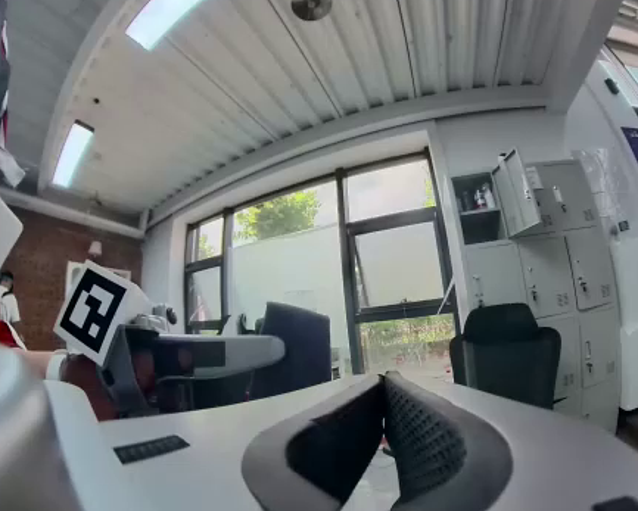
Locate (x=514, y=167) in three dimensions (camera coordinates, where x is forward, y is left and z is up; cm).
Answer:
(82.1, -96.9, 48.3)

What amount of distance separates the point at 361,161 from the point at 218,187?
1886 mm

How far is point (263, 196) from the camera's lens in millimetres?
2937

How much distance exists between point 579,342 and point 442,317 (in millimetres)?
1112

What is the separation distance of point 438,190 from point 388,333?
1.411 metres

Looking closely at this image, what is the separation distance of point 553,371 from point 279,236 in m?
2.669

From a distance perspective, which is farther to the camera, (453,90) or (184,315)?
(184,315)

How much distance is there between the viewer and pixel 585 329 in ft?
2.011

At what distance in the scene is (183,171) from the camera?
9.423ft

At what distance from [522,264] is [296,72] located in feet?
7.170

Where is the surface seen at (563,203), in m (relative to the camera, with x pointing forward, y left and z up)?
(0.779, -1.359, 0.328)

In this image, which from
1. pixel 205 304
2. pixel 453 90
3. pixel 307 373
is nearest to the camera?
pixel 307 373

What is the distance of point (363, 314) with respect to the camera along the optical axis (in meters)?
1.980

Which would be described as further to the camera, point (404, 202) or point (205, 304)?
point (205, 304)

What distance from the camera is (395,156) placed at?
2.146 metres

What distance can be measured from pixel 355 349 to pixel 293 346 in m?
1.956

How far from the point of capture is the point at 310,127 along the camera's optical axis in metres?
2.244

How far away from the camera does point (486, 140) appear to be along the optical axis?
147.7 centimetres

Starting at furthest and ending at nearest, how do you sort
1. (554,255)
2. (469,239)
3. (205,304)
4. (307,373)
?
(205,304) > (469,239) > (554,255) > (307,373)

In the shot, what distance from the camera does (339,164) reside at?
2.328 meters

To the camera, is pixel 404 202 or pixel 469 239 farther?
pixel 404 202

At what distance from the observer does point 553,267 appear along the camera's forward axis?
2.533 ft

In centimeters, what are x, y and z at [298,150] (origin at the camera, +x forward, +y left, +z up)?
(229.6, 24.9, 108.9)
